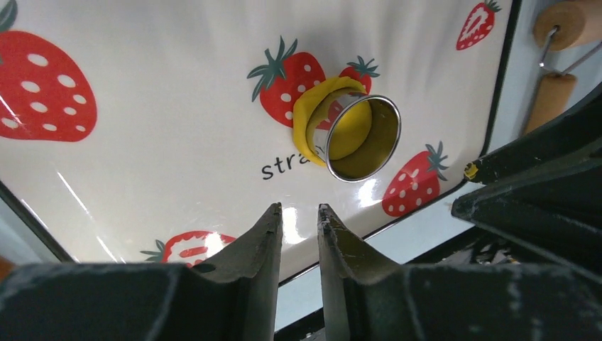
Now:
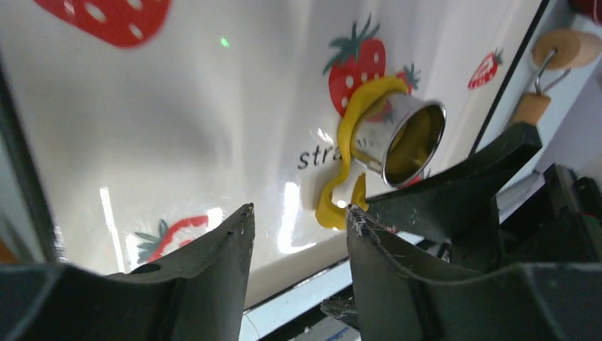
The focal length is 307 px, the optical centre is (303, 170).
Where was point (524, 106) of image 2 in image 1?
[543, 93]
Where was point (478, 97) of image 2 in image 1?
[457, 97]
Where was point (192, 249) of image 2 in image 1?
on the gripper
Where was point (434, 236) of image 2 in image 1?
hidden
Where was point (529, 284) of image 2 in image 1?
on the gripper
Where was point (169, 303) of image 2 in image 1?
on the gripper
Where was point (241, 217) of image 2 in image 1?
on the gripper
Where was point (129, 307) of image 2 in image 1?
on the gripper
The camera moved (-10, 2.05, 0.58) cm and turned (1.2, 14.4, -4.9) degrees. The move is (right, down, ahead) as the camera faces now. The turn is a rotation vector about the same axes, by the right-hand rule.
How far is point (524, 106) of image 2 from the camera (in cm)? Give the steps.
Match in image 1: (543, 93)
Lens distortion: small
Without the rotation = (543, 93) rotated by (-1.2, -14.4, 4.9) degrees = (441, 125)
Disparity in x = 441 - 524 = -83 px
Pixels from centre = 441 - 303 = 138 px
Depth = (focal length * move right - pixels from centre * move ahead) / disparity = (307 * (-10) - 138 * 0.58) / (-83) = (-3070 - 80.04) / (-83) = -3150.04 / (-83) = 38.0 cm
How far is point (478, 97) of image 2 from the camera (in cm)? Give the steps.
Match in image 1: (457, 97)
Lens distortion: small
Without the rotation = (457, 97) rotated by (-1.2, -14.4, 4.9) degrees = (374, 119)
Disparity in x = 374 - 478 = -104 px
Pixels from centre = 374 - 303 = 71 px
Depth = (focal length * move right - pixels from centre * move ahead) / disparity = (307 * (-10) - 71 * 0.58) / (-104) = (-3070 - 41.18) / (-104) = -3111.18 / (-104) = 29.9 cm
